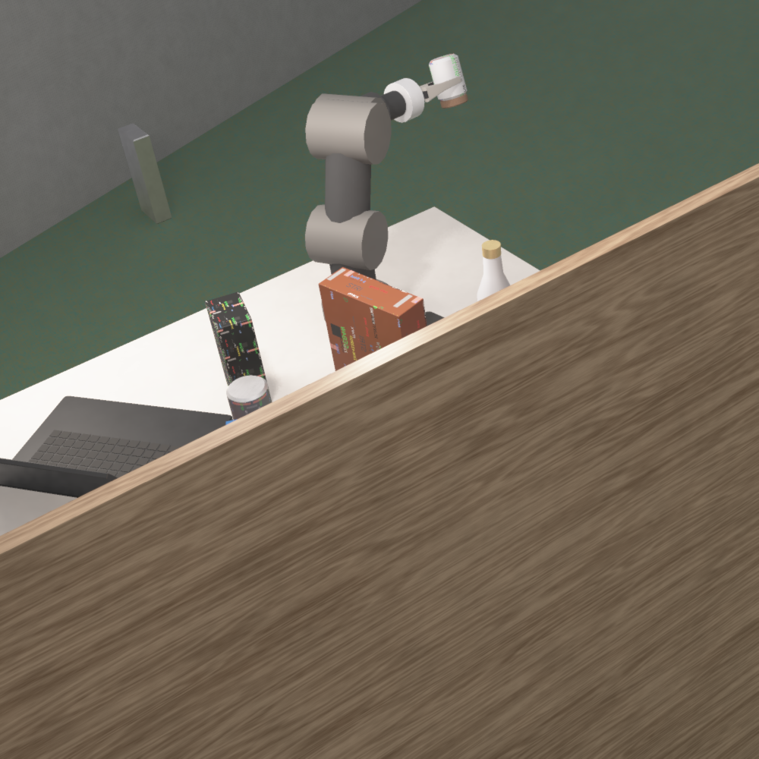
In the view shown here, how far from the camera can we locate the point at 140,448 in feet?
6.156

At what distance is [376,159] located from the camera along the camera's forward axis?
1.957 m

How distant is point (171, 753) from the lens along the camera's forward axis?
1.090m

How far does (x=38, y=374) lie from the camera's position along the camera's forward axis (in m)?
3.699

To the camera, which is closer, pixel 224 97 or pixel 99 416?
pixel 99 416

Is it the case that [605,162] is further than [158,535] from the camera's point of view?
Yes

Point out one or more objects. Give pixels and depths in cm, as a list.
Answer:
- jar (446, 73): 227.6 cm

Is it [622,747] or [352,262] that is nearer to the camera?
[622,747]

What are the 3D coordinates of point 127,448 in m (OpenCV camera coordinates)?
(-0.414, 0.114, 1.879)

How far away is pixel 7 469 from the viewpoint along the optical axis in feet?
5.487

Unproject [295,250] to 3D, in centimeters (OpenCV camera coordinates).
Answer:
(-30.1, -46.1, 410.6)

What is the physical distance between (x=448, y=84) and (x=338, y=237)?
483mm

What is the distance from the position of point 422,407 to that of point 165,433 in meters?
0.930

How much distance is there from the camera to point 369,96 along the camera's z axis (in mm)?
2155

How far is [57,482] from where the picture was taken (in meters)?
1.702

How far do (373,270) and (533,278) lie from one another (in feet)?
3.265

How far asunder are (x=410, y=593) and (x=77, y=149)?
12.172 feet

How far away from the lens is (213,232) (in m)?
4.292
